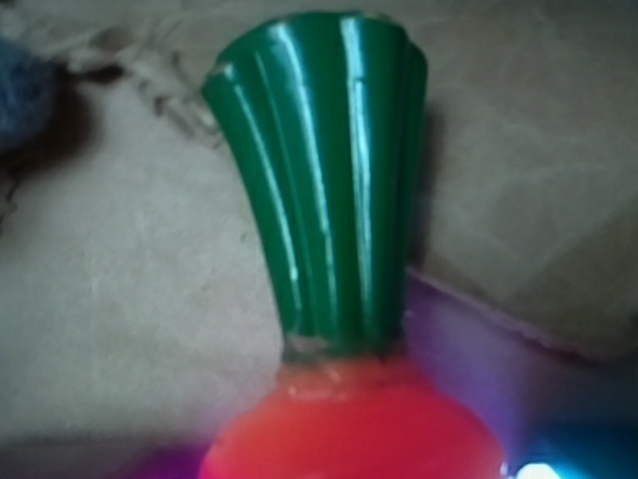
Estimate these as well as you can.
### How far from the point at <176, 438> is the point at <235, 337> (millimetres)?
14 millimetres

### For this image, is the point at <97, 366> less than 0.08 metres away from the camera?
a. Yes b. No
a. Yes

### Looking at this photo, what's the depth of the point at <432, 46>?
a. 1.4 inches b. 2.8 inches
b. 2.8 inches

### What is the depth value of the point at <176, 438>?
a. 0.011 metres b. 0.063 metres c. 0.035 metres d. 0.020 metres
b. 0.063 metres

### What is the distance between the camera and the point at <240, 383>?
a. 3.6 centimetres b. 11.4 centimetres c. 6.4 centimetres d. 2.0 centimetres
c. 6.4 centimetres

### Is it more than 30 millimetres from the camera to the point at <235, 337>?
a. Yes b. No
a. Yes

